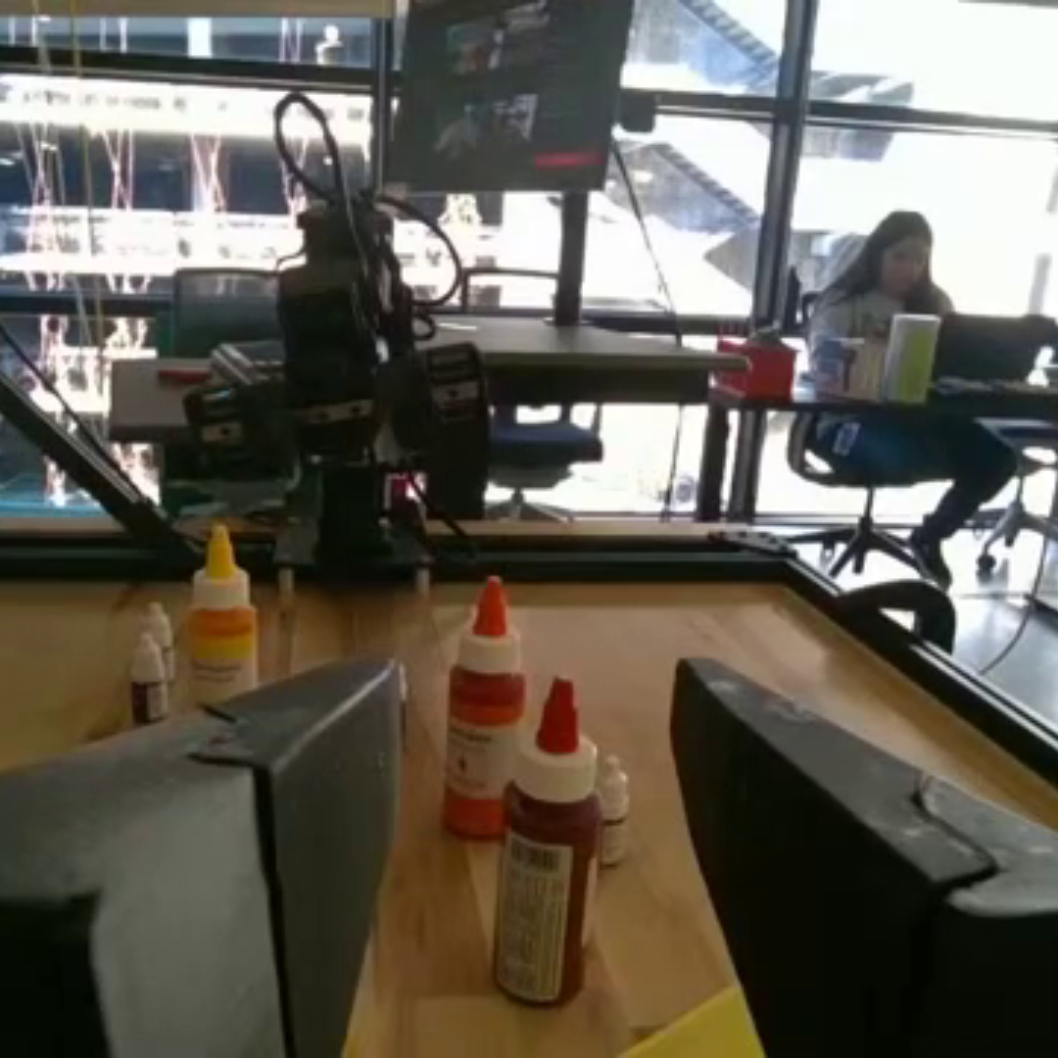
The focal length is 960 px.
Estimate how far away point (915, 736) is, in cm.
55.6
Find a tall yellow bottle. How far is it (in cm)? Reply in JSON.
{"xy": [221, 621], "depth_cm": 47.9}
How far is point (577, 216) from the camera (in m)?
1.59
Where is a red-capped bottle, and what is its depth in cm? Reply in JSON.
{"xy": [553, 821], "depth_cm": 31.9}
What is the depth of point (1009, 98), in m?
3.51
